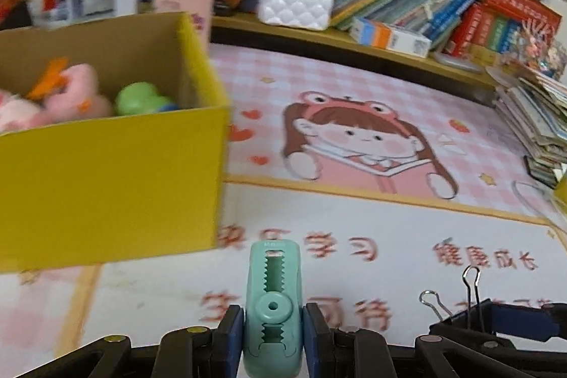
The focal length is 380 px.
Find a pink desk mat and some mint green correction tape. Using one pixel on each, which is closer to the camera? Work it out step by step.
Pink desk mat: at (376, 116), depth ≈ 48.6 cm
Mint green correction tape: at (273, 308), depth ≈ 13.6 cm
Compare the depths: 13.6 < 48.6
Closer to the camera: mint green correction tape
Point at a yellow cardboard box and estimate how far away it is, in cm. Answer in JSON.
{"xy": [62, 187], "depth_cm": 19.0}
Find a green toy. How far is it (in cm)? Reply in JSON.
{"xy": [138, 98], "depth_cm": 33.6}
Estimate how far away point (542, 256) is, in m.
0.345
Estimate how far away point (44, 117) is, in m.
0.262
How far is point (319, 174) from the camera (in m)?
0.366
